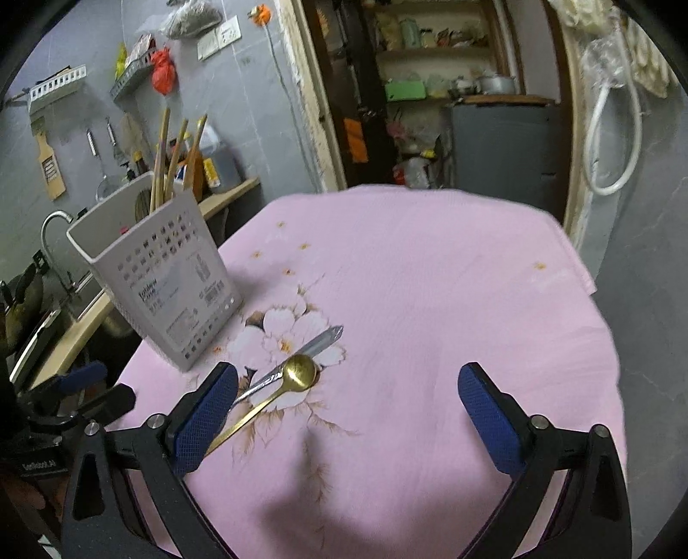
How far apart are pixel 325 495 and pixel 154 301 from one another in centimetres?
19.0

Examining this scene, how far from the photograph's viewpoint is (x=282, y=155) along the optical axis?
2.217 feet

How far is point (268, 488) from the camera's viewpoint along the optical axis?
0.12m

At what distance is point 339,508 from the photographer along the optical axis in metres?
0.11

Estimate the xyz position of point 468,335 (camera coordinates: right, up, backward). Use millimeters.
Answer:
(92, -34, -182)

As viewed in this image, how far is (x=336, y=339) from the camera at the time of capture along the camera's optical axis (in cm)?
20.8

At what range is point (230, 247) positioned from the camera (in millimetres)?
357

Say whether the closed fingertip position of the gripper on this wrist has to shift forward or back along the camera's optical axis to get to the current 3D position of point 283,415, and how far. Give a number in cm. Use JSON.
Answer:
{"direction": "forward", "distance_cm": 3.6}

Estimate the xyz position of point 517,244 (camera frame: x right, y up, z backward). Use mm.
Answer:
(194, 52, -250)

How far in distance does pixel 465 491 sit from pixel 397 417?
6.5cm

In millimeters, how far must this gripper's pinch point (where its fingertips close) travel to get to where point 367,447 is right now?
59

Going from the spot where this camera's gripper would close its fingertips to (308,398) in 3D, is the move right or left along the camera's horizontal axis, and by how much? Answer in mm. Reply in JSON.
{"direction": "left", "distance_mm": 27}

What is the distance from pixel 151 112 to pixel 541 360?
4.166 ft

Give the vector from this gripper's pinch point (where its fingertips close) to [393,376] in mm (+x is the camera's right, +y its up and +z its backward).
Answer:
(31, -23, -43)

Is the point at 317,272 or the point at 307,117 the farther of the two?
the point at 307,117

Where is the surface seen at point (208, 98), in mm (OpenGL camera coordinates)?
(-430, 602, -583)

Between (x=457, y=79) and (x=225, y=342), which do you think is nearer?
(x=225, y=342)

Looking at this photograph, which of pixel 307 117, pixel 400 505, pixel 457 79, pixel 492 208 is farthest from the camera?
pixel 457 79

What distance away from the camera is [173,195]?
0.19 meters

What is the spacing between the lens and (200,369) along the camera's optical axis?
0.689 feet

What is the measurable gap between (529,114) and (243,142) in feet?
3.24

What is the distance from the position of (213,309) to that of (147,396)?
119 mm

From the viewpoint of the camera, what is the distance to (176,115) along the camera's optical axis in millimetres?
640

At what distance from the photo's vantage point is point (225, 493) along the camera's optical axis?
0.399ft

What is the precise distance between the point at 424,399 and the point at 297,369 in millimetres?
91

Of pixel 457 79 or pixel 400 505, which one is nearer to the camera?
pixel 400 505

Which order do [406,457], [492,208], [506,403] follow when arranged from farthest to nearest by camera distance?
[492,208], [406,457], [506,403]
